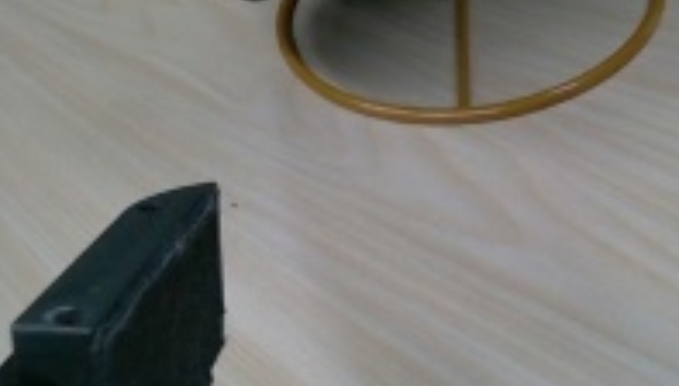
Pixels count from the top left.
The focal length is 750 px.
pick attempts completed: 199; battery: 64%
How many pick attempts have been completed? 199 pick attempts
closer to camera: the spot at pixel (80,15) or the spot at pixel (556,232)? the spot at pixel (556,232)
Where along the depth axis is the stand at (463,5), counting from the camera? 30.1 centimeters
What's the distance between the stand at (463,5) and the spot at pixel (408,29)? 2.5 centimeters
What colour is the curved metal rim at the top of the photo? Gold or brass
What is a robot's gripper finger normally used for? Grasping and holding objects
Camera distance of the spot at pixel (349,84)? 28.7 centimeters
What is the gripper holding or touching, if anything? The gripper doesn't appear to be holding or touching anything.
